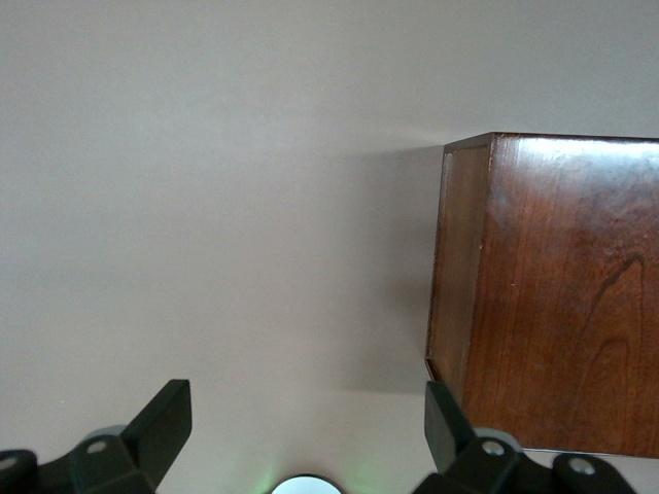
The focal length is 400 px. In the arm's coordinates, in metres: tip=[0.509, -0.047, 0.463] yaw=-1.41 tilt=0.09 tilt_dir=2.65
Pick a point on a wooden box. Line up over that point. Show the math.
Wooden box: at (543, 331)
Where the gripper would land: (342, 243)
Offset right in the image ≈ 0.217 m
Offset up in the image ≈ -0.067 m
Image right, in the arm's axes = (cos(yaw), sin(yaw)) = (cos(-1.41), sin(-1.41)) = (0.160, -0.987)
Image up, in the arm's axes = (-sin(yaw), cos(yaw)) = (0.987, 0.160)
Move = offset right × image right + offset up × image up = 0.217 × (0.160, -0.987) + (-0.067) × (0.987, 0.160) = (-0.031, -0.225) m
New position = tip + move = (0.509, -0.047) + (-0.031, -0.225) = (0.478, -0.272) m
Length of the move = √((-0.031)² + (-0.225)²) = 0.227 m
Lined up to begin with (within 0.02 m)? 0.227 ≥ 0.02, so no
